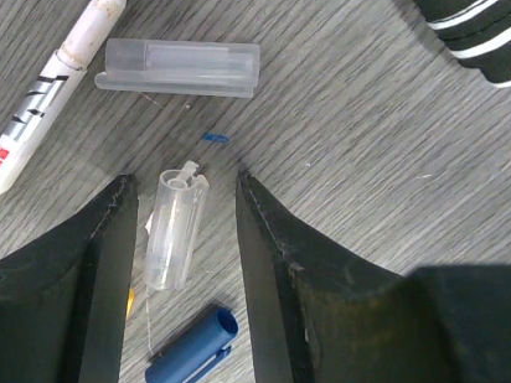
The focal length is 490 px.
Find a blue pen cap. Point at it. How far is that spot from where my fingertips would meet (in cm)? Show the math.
Where the fingertips would meet: at (182, 184), depth: about 14.9 cm
Blue pen cap: at (202, 346), depth: about 16.7 cm
Ahead = object depth - fingertip depth = 16.7 - 14.9 = 1.8 cm
Right of the fingertips: about 0.7 cm
Down from the fingertips: about 5.8 cm
Total distance = sqrt(ahead^2 + right^2 + down^2) = sqrt(1.8^2 + 0.7^2 + 5.8^2) = 6.1 cm
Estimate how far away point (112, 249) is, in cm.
10.4
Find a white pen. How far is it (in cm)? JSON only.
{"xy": [62, 73], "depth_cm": 12.7}
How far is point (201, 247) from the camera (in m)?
0.160
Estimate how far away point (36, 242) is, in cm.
9.3
